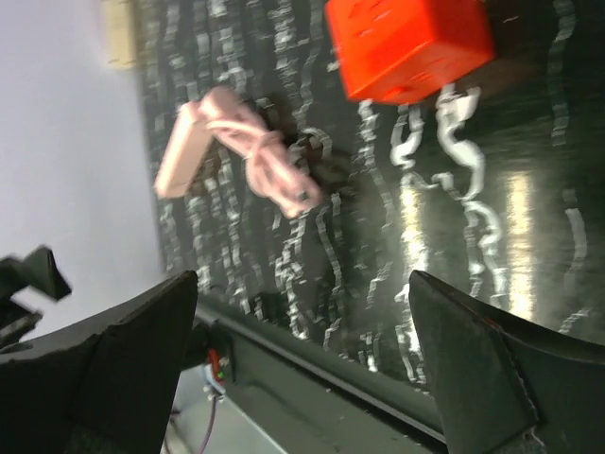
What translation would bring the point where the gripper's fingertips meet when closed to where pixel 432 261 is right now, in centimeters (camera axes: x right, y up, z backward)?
(8.8, -0.1, -10.3)

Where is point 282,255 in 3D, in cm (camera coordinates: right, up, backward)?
(-2.6, -2.7, -40.5)

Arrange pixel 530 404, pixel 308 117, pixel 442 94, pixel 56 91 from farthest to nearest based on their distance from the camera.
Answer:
pixel 56 91 > pixel 308 117 > pixel 442 94 > pixel 530 404

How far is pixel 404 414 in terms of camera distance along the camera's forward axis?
299 mm

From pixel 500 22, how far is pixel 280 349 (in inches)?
15.29

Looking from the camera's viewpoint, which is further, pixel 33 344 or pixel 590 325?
pixel 590 325

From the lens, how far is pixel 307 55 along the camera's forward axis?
1.061 feet

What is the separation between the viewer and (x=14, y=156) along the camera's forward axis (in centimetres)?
69.7

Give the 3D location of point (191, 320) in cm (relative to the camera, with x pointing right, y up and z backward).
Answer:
(-4.4, -3.4, -14.1)

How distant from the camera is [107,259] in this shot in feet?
2.639

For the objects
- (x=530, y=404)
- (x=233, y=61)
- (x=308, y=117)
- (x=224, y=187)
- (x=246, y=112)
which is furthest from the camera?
(x=224, y=187)

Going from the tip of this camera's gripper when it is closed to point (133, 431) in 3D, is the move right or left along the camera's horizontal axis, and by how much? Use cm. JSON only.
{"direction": "left", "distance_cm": 4.3}

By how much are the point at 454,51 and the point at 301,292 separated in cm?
26.7

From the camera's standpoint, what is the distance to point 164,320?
11.4 centimetres

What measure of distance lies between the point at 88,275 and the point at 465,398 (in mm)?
858

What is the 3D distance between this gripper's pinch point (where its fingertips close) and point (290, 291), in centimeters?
25.9

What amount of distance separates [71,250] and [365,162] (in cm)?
72.1

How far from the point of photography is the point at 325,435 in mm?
384

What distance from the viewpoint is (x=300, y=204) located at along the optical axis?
30.4 centimetres

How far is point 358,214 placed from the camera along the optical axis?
0.991 feet

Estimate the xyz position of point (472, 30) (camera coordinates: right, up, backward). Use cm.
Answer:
(8.5, 10.3, -18.8)

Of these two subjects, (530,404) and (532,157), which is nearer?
(530,404)

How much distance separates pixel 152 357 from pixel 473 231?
0.193 metres

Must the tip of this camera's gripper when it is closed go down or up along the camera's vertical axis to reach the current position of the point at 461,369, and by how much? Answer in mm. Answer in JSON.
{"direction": "down", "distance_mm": 18}

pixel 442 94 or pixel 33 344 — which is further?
pixel 442 94

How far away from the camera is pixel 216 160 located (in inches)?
19.79

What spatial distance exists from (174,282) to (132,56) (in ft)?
2.639
